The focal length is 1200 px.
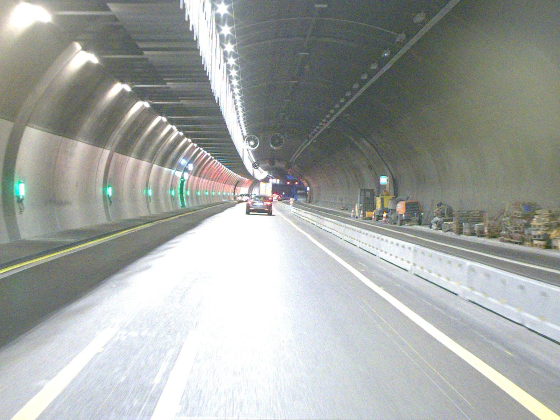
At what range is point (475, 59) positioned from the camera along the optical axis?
4308 cm

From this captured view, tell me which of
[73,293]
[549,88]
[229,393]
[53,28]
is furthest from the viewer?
[549,88]

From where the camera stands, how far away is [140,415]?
8.17 metres

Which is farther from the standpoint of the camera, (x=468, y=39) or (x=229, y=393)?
(x=468, y=39)

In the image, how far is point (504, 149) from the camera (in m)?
51.2

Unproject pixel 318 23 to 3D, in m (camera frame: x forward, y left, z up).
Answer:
(46.37, -1.49, 7.18)

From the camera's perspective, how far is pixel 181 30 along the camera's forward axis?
28.1 meters

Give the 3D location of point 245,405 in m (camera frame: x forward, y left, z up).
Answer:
(8.58, 0.25, -1.39)

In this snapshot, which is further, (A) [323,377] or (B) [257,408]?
(A) [323,377]

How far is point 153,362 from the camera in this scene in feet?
35.3

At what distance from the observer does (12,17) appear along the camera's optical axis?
23.0 meters

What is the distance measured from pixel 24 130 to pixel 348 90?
42.9 metres

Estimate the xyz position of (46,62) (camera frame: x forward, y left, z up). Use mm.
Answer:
(28134, 5505, 3442)

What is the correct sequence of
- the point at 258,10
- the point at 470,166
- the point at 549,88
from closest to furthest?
the point at 549,88 → the point at 258,10 → the point at 470,166

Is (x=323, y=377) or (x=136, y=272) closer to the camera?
(x=323, y=377)

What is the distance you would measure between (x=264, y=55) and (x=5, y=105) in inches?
1141

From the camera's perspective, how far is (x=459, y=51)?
1720 inches

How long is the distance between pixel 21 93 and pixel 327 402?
20442mm

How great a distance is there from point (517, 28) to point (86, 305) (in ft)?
75.9

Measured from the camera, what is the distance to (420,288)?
65.3 ft

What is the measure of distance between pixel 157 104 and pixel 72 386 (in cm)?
4001

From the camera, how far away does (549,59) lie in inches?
1412

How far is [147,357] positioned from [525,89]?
32302mm
